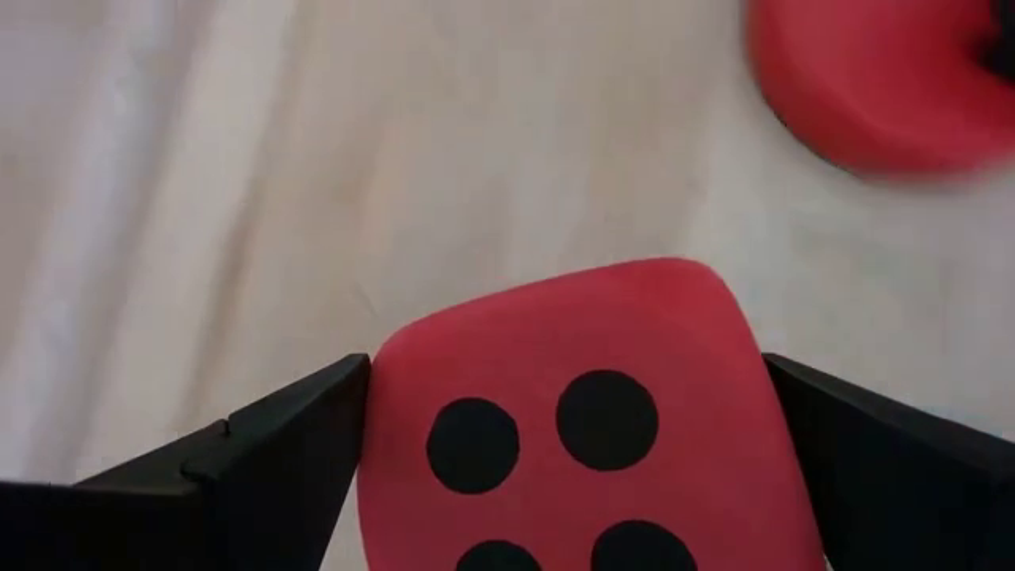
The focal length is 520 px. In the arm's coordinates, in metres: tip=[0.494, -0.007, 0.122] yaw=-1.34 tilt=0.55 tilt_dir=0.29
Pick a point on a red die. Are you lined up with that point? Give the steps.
Red die: at (579, 446)
Where the gripper would land: (565, 376)
Gap right in the image ≈ 0.000 m
Gap up in the image ≈ -0.011 m
Image right, in the arm's axes = (cos(yaw), sin(yaw)) = (cos(-1.34), sin(-1.34)) = (0.229, -0.973)
Image up, in the arm's axes = (-sin(yaw), cos(yaw)) = (0.973, 0.229)
Move = gap right × image right + gap up × image up = 0.000 × (0.229, -0.973) + (-0.011) × (0.973, 0.229) = (-0.011, -0.003) m
Goal = tip + move = (0.494, -0.007) + (-0.011, -0.003) = (0.483, -0.010) m
Length of the move = √((-0.011)² + (-0.003)²) = 0.011 m
Lined up (within 0.02 m)? 0.011 < 0.02, so yes
